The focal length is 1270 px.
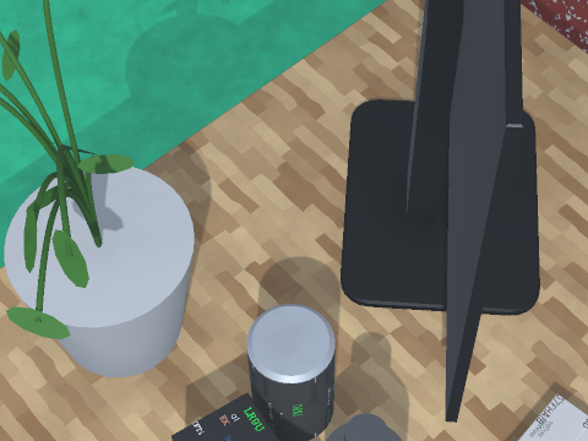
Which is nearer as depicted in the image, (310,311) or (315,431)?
(310,311)

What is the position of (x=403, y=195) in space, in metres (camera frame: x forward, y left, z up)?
(1.143, -0.098, 0.023)

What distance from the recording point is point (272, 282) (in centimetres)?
110.9

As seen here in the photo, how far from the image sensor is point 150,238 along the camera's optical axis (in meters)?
0.978

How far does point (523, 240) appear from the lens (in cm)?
111.5

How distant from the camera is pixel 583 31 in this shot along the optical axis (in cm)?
142.1

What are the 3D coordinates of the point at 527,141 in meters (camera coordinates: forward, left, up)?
(1.172, -0.213, 0.072)

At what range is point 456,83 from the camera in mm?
959

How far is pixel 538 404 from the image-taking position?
1.043 meters

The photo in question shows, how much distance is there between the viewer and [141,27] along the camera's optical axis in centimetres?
245.8

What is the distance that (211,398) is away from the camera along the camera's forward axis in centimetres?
105.0

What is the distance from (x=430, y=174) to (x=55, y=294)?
327 mm

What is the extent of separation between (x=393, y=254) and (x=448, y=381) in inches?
10.28

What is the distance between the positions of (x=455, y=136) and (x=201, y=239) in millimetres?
291

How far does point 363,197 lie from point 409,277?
0.091 metres
